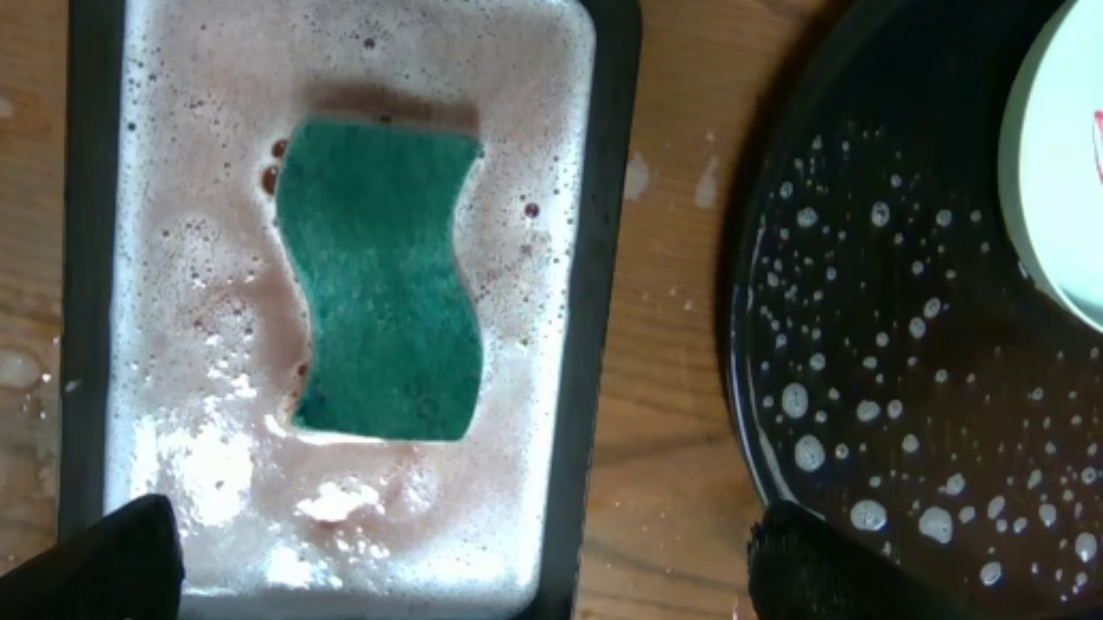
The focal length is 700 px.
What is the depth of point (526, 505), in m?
0.289
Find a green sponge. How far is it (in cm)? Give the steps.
Location: (368, 182)
Edges: (377, 126), (381, 436)
Size in pixels = √((381 − 377)² + (436 − 126)²) = 310 px
Real size ≈ 11.2 cm
Depth = focal length × real size / size in pixels = 700 × 11.2 / 310 = 25.3 cm
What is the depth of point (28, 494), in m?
0.267
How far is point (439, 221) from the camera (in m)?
0.255
